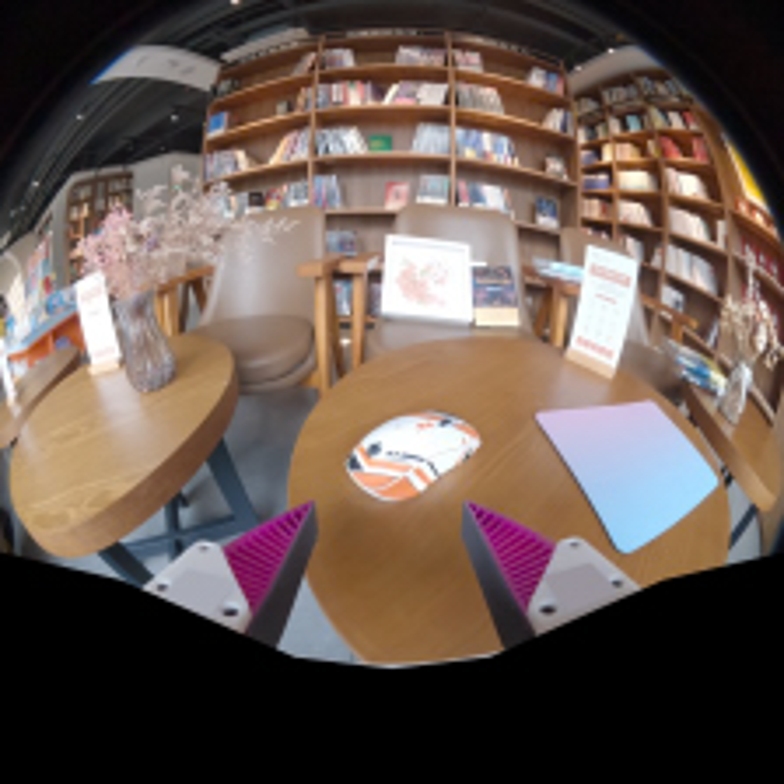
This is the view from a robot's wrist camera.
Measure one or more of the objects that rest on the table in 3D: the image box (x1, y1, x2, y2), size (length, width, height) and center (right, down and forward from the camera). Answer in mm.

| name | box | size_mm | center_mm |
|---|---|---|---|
| white orange computer mouse | [346, 410, 480, 500] | [117, 53, 37] | [22, 53, 262] |

